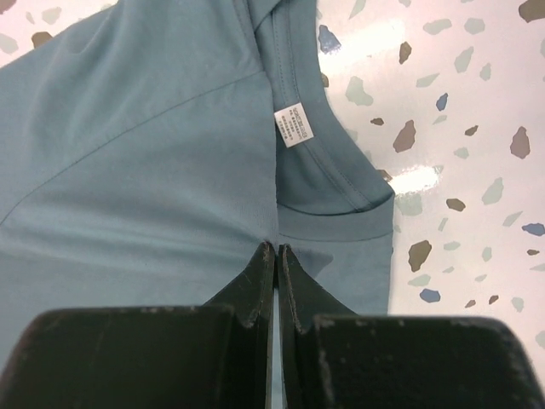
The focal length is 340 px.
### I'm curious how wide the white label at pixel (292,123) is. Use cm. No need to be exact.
around 2 centimeters

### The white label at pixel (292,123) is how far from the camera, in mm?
around 228 millimeters

